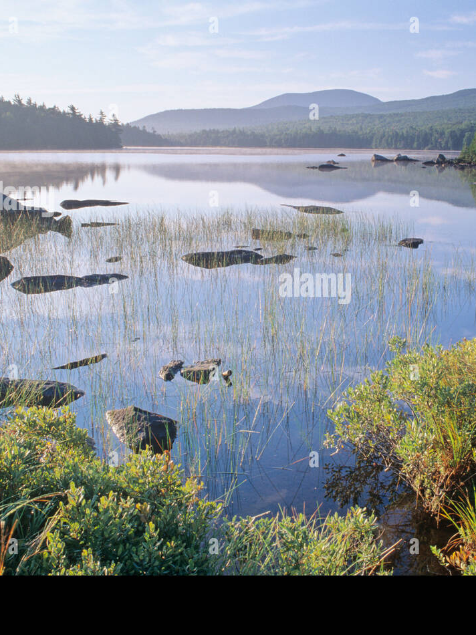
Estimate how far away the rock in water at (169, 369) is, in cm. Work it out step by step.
Endpoints: (180, 359), (163, 380)
Physical size ≈ 35.4 cm
Apparent size = sqrt((180 - 163)^2 + (380 - 359)^2) = 27 px
Focal length ≈ 570 px
Depth = focal length * physical size / apparent size = 570 * 35.4 / 27 = 747.3 cm
